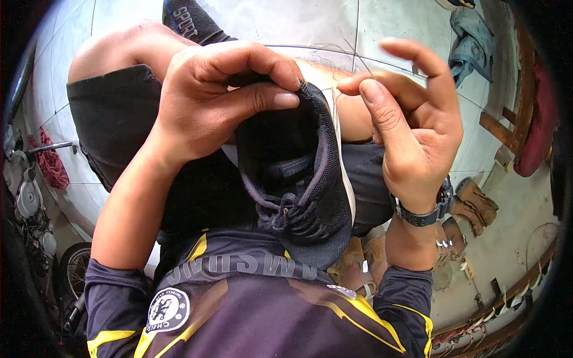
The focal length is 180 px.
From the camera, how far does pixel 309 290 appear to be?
0.171 meters

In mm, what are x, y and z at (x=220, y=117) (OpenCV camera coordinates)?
(-44, -38, 115)

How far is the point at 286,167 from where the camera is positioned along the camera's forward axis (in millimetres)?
184

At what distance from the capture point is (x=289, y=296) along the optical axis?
0.529 ft

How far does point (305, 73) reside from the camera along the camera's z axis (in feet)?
0.687

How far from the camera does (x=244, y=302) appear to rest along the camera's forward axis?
14.4 centimetres

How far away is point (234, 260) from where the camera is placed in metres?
0.212

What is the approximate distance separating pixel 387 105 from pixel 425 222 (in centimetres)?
12.6

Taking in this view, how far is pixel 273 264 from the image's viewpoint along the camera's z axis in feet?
0.735

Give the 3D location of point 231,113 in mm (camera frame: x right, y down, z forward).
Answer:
(-37, -41, 118)

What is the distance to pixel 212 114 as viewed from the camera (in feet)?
0.368

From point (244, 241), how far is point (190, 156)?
164 mm

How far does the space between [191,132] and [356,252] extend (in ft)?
1.873

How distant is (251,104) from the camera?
123 millimetres

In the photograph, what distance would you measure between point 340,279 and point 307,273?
398 millimetres

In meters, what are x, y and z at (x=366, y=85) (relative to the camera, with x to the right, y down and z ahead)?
(0.057, -0.062, 0.110)
